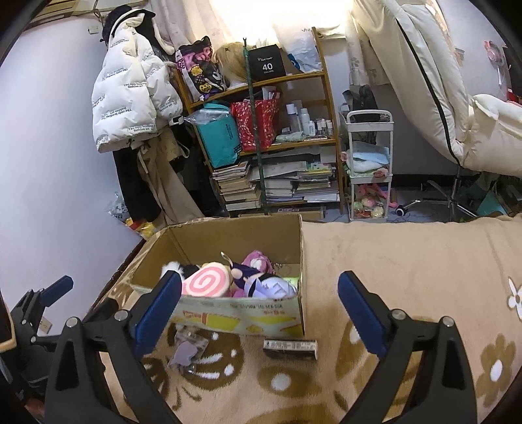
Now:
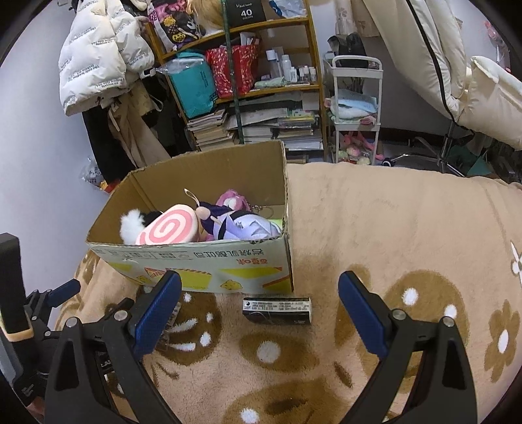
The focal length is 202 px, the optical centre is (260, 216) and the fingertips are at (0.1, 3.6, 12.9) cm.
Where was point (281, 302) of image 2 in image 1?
[294, 342]
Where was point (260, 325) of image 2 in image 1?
[275, 360]
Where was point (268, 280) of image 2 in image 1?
[284, 326]
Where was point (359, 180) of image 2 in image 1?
[367, 240]
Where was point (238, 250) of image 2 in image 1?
[264, 305]
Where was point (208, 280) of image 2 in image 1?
[236, 324]
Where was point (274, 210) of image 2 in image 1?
[292, 268]
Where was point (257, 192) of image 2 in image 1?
[278, 254]
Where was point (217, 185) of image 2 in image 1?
[244, 244]
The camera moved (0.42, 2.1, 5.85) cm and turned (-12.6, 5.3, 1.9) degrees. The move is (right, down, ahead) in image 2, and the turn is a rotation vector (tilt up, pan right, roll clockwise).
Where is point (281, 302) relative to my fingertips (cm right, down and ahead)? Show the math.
Match in image 1: (294, 342)
Lens distortion: too large to triangulate
Estimated depth ≈ 17.3 cm
Right of the camera ≈ 2.0 cm
Down from the camera ≈ 7.9 cm
From the fingertips = (right, down, depth) − fingertips = (2.0, 7.9, 17.3) − (0.1, 3.6, 12.9) = (1.9, 4.3, 4.4) cm
Is that point where the fingertips would close? no
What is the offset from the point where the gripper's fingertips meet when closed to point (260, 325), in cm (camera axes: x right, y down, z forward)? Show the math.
Match in image 1: (275, 360)
Lens distortion: too large to triangulate
Estimated depth ≈ 20.1 cm
Right of the camera ≈ 0.0 cm
Down from the camera ≈ 12.1 cm
From the fingertips = (right, down, depth) − fingertips = (0.0, 12.1, 20.1) − (0.1, 3.6, 12.9) = (-0.1, 8.5, 7.2) cm
Is that point where the fingertips would close? no
